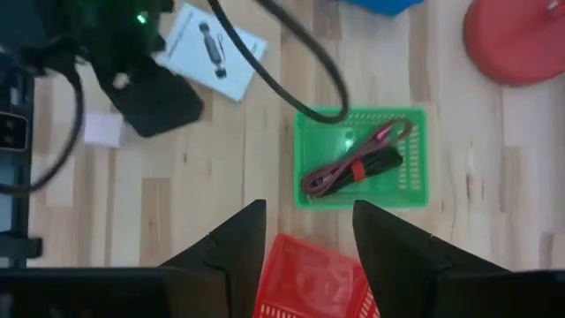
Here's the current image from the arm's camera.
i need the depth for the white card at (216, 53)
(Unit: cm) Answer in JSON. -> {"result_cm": 36.4}
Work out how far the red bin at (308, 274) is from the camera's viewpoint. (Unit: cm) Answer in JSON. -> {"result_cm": 37.1}
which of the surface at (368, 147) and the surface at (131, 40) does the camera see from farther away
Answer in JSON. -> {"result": "surface at (368, 147)"}
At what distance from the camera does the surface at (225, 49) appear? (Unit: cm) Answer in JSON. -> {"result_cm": 36.5}
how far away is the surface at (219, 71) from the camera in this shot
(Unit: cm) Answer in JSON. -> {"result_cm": 36.3}
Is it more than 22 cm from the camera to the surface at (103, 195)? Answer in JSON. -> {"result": true}
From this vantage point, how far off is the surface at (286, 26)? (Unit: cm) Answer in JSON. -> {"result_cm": 38.2}
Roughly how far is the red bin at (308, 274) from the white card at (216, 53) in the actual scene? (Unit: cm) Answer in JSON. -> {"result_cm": 30.7}
